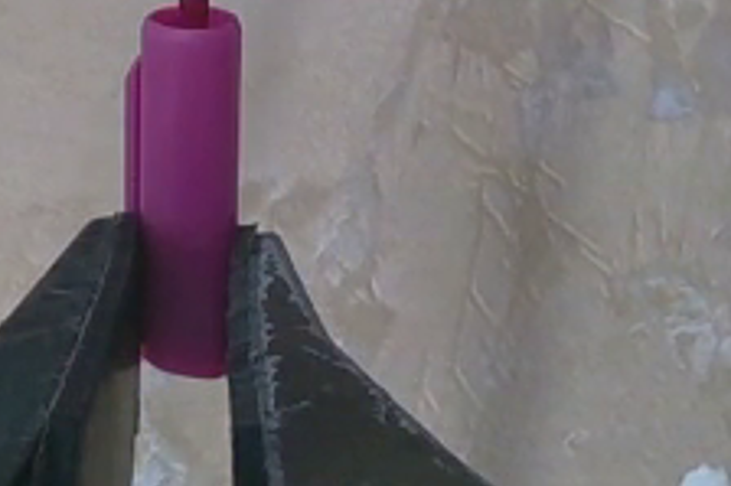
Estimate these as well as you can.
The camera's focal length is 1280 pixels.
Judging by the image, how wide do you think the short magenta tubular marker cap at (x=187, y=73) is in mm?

12 mm

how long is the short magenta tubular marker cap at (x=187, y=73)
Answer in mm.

40 mm

